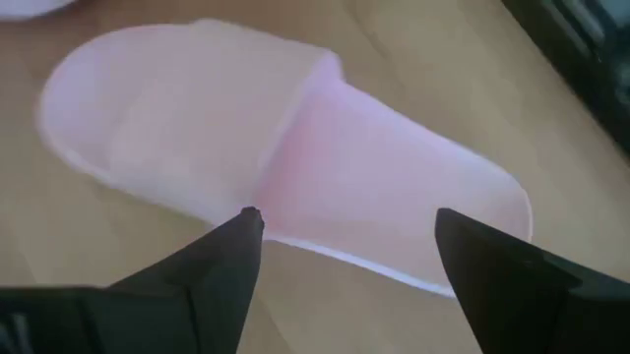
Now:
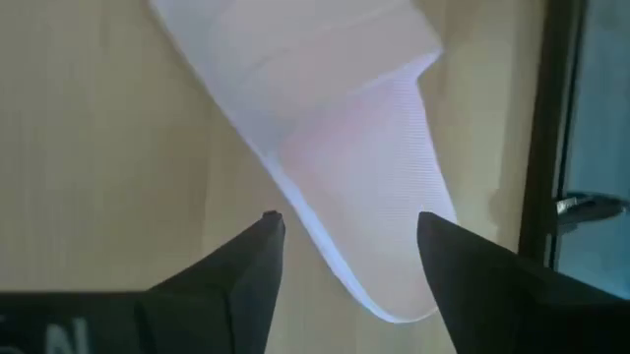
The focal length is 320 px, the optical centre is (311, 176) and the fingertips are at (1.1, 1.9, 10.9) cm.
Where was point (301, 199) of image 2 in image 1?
[322, 247]
